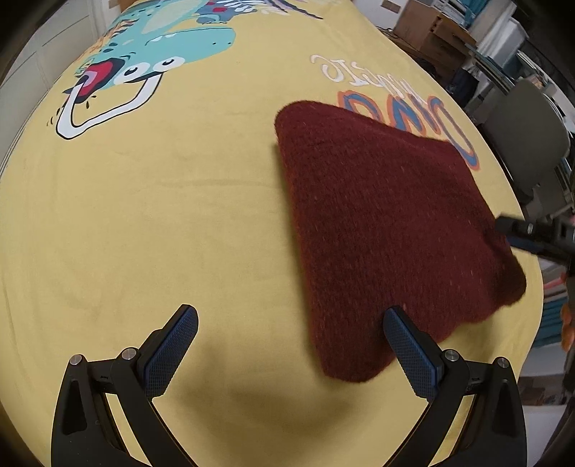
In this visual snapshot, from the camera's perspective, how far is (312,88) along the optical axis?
0.921 ft

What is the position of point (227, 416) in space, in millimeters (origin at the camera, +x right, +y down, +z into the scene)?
(-52, 150, 140)

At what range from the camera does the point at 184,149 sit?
211mm

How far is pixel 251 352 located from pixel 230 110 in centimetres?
27.2

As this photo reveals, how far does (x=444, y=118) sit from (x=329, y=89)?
30.8 centimetres

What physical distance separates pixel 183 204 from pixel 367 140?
6.88 inches

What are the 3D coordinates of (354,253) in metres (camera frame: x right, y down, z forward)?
(0.042, 0.008, 0.138)

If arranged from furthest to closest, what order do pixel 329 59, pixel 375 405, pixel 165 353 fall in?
pixel 329 59 → pixel 375 405 → pixel 165 353

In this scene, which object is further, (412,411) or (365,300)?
(412,411)

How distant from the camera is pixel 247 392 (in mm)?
149

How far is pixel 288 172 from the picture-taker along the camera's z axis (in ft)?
0.574

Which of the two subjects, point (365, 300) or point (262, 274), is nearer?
point (365, 300)

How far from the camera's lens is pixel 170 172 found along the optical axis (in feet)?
0.658

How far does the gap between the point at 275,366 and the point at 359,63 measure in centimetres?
57.5

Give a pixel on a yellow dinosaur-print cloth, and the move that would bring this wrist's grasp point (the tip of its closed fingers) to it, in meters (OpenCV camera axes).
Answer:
(161, 215), offset (-0.120, -0.059, 0.055)

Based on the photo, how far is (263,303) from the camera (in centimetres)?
17.6

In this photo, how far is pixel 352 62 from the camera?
35.5 centimetres

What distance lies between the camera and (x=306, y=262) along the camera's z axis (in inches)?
6.16
